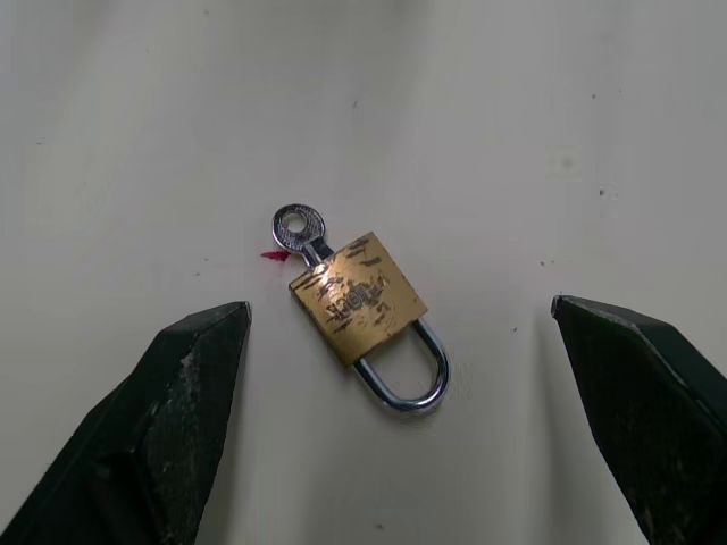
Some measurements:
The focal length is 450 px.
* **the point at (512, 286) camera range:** 115 millimetres
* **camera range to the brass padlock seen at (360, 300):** 99 millimetres
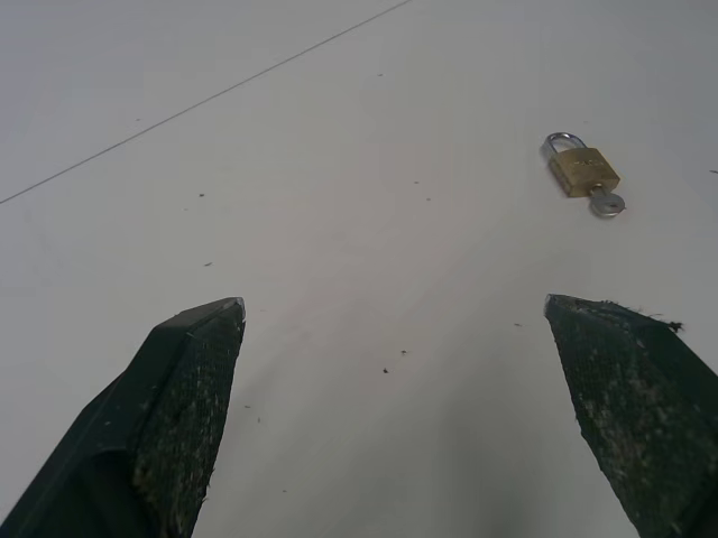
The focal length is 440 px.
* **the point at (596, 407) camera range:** 81 millimetres
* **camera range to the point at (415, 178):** 201 millimetres
